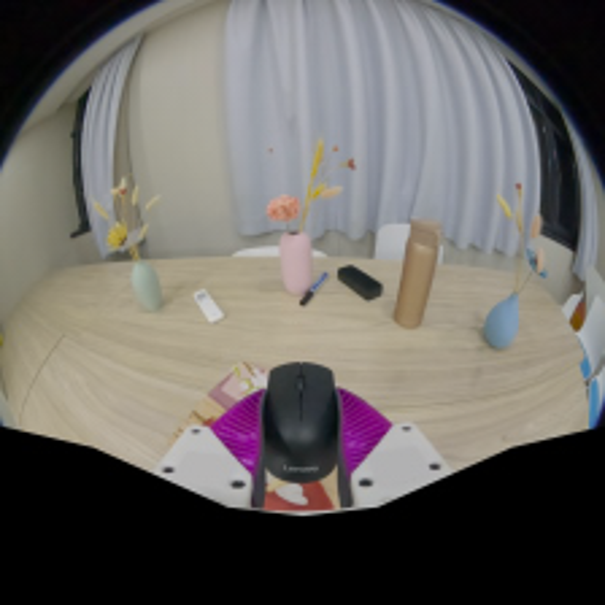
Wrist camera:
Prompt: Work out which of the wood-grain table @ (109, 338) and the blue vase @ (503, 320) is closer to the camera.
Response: The blue vase

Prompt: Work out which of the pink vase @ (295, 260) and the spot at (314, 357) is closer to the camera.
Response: The spot at (314, 357)

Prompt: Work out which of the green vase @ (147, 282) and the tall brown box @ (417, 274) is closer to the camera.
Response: The tall brown box

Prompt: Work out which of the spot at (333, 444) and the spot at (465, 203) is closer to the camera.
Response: The spot at (333, 444)

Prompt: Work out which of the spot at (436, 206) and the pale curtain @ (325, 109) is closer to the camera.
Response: The pale curtain @ (325, 109)

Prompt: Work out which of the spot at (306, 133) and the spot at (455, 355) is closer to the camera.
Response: The spot at (455, 355)

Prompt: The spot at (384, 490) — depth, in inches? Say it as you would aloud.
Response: Two inches

